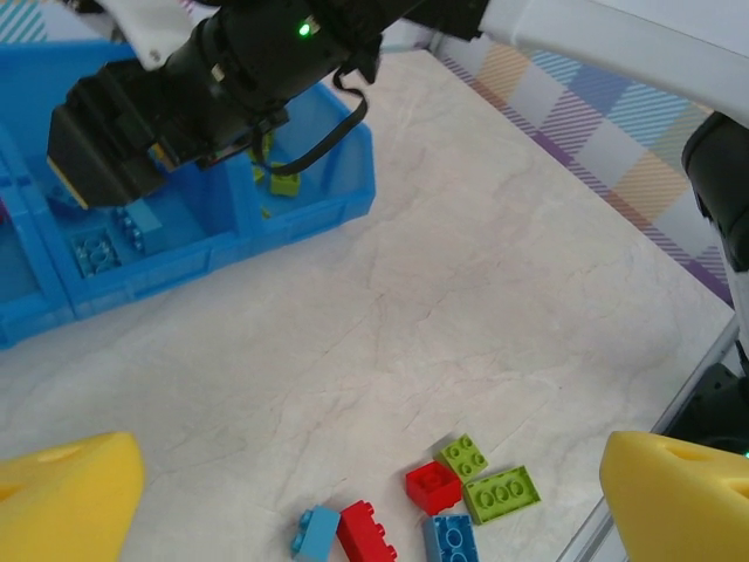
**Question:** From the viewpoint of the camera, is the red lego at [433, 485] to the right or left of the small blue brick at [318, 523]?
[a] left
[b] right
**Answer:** [b]

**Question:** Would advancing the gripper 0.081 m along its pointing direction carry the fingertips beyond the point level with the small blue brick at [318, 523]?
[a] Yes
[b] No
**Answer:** [b]

